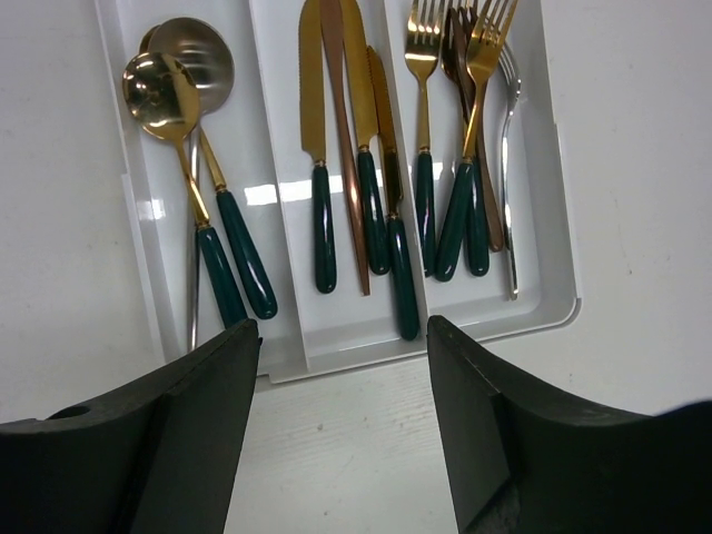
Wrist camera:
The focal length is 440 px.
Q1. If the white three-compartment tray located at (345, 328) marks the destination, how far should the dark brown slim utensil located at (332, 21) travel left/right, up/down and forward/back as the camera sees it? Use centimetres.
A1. 0.8 centimeters right, 20.0 centimeters down and 1.7 centimeters forward

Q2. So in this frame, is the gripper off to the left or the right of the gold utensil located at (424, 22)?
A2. Left

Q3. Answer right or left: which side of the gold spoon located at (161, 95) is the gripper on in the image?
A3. Right

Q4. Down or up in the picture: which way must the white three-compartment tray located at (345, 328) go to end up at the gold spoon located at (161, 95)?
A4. Up

